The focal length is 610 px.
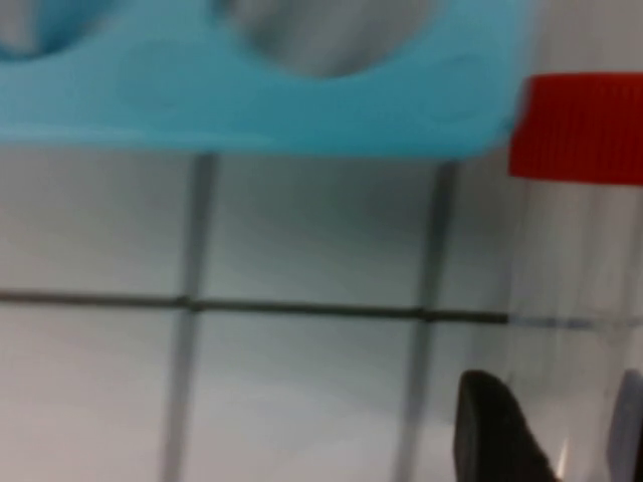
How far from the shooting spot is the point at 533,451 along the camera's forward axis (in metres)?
0.084

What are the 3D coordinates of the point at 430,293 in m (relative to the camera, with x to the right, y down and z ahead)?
(0.029, 0.011, 0.148)

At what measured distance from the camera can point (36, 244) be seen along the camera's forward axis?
0.131 metres

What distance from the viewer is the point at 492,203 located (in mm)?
148

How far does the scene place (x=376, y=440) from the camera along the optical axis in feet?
0.491

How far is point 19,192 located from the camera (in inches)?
5.11

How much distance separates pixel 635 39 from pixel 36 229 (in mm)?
147

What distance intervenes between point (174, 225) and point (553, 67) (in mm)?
97

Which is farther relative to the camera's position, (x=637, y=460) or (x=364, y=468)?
(x=364, y=468)

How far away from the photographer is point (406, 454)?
0.496ft

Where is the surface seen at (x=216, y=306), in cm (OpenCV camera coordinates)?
(-2.2, 1.4, 13.9)

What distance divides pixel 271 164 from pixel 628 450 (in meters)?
0.091

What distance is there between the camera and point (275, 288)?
0.464 feet

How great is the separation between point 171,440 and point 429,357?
0.211 feet

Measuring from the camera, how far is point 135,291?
0.136m

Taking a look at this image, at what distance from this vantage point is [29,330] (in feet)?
0.436

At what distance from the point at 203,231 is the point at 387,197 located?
4.4cm

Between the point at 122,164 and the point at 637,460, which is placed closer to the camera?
the point at 637,460

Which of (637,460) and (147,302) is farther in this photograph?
(147,302)

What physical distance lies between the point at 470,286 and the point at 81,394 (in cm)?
9.4

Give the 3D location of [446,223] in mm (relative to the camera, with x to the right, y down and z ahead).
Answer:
(32, -6, 147)
